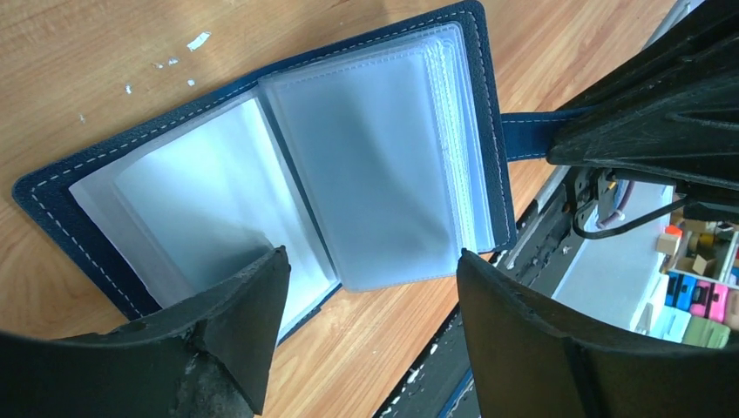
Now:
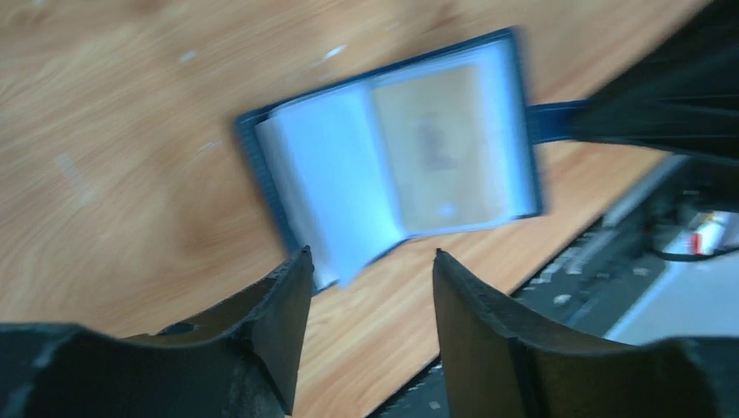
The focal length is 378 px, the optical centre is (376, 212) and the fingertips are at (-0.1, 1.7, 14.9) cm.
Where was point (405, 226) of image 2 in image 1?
[336, 278]
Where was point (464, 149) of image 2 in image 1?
[412, 174]
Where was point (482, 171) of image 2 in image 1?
[438, 201]
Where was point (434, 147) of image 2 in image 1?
[370, 173]
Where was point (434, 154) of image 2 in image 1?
[370, 182]
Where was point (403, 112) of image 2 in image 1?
[320, 125]
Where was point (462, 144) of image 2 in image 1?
[409, 167]
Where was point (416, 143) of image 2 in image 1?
[343, 169]
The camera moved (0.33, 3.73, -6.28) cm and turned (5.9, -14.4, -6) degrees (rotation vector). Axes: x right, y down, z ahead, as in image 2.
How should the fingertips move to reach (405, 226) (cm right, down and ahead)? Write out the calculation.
Same point in image 1: (336, 278)
Lens distortion: small
Without the rotation = (336, 278) rotated by (-5.9, 14.4, 6) degrees = (423, 320)
Shift in y = 320 - 226 = 94 px
Pixels from centre = 320 - 212 = 108 px
Depth = (focal length · move down - pixels from centre · move ahead) / shift = (378 · 3.73 - 108 · (-6.28)) / 94 = (1409.94 - (-678.24)) / 94 = 2088.18 / 94 = 22.2 cm
Right of the camera = (x - centre x) · depth / focal length = (405 - 376) · 22.2 / 378 = 1.7 cm
Down from the camera = (y - centre y) · depth / focal length = (226 - 212) · 22.2 / 378 = 0.8 cm
Offset = (right, down, depth) - fingertips = (1.7, 0.8, 22.2) - (-0.1, 1.7, 14.9) = (1.8, -0.9, 7.3) cm
If I closed now, would that point be between the fingertips? no
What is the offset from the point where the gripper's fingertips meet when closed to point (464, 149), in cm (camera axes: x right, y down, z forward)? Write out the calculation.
Same point in image 1: (412, 174)
Lens distortion: small
Without the rotation = (412, 174) rotated by (-5.9, 14.4, 6) degrees = (514, 221)
Shift in y = 221 - 149 = 72 px
Pixels from centre = 221 - 212 = 9 px
Depth = (focal length · move down - pixels from centre · move ahead) / shift = (378 · 3.73 - 9 · (-6.28)) / 72 = (1409.94 - (-56.52)) / 72 = 1466.46 / 72 = 20.4 cm
Right of the camera = (x - centre x) · depth / focal length = (464 - 376) · 20.4 / 378 = 4.7 cm
Down from the camera = (y - centre y) · depth / focal length = (149 - 212) · 20.4 / 378 = -3.4 cm
Offset = (right, down, depth) - fingertips = (4.7, -3.4, 20.4) - (-0.1, 1.7, 14.9) = (4.8, -5.1, 5.5) cm
If I closed now, would that point be between the fingertips? no
